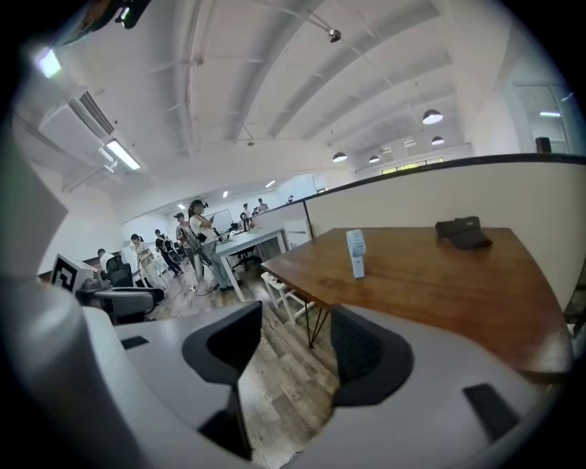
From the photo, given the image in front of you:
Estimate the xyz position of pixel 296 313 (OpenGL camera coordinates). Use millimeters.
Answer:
(7, -715, -1159)

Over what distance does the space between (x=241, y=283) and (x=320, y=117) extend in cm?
512.1

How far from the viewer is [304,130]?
4.162m

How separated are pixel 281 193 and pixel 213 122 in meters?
3.800

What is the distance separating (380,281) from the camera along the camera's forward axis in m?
0.315

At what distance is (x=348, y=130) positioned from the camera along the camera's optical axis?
4.309m

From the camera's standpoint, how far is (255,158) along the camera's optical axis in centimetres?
410.7

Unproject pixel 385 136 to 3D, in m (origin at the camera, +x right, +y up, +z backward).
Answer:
(3.810, 4.199, -4.508)

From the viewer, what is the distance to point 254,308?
8.5 centimetres

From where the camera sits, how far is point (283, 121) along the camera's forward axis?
3481 mm

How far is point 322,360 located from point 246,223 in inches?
96.17

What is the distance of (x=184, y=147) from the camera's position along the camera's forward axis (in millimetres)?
2725

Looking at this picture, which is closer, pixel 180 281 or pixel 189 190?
pixel 180 281

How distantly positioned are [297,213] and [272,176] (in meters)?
3.701

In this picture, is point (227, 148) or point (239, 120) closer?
point (239, 120)

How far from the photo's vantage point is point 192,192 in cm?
336.5
